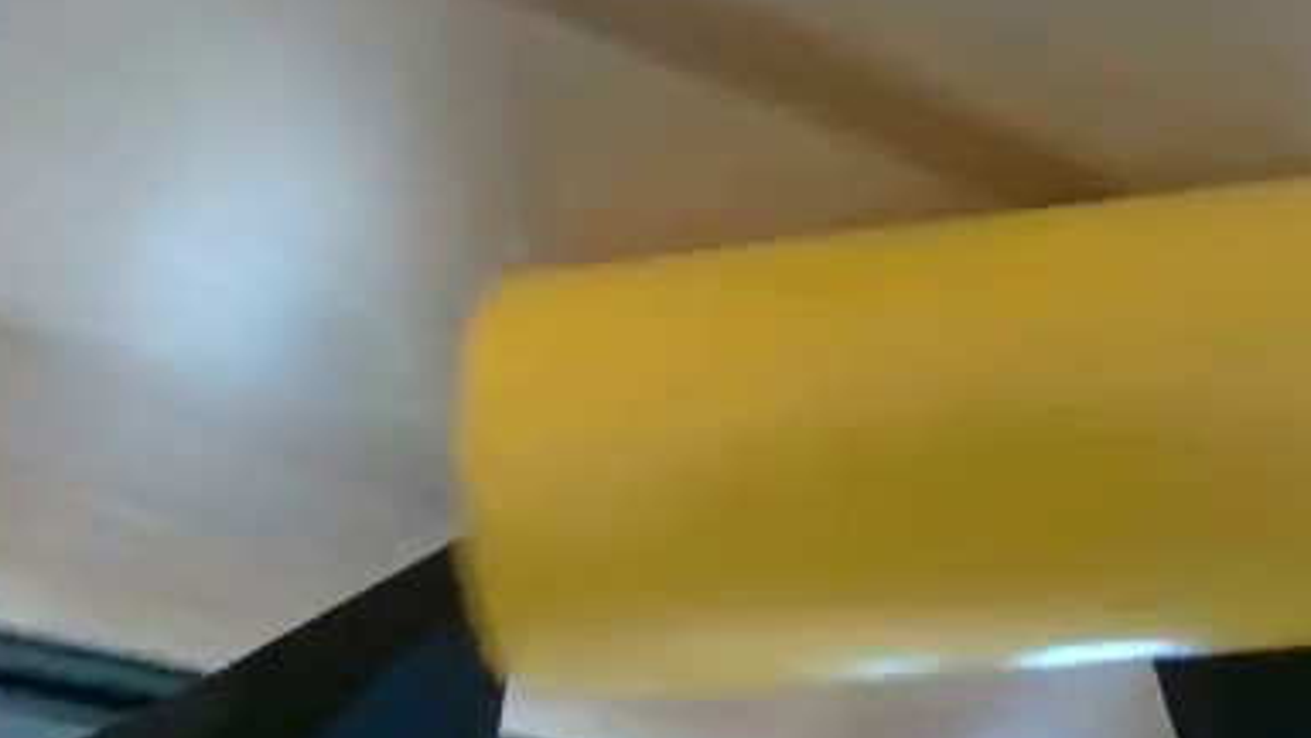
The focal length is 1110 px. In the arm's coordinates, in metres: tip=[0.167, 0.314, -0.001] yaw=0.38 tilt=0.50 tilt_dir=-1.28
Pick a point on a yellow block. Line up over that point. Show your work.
Yellow block: at (998, 439)
Spot straight below the gripper: (840, 517)
Gap right in the image ≈ 0.007 m
Gap up in the image ≈ 0.040 m
Image right, in the arm's axes = (cos(yaw), sin(yaw)) = (cos(0.38), sin(0.38)) = (0.929, 0.371)
Image up, in the arm's axes = (-sin(yaw), cos(yaw)) = (-0.371, 0.929)
Move = gap right × image right + gap up × image up = 0.007 × (0.929, 0.371) + 0.040 × (-0.371, 0.929) = (-0.008, 0.040) m
Target = tip + move = (0.167, 0.314) + (-0.008, 0.040) = (0.159, 0.354) m
Length of the move = √((-0.008)² + 0.040²) = 0.041 m
Lined up already (within 0.02 m)? 0.041 ≥ 0.02, so no
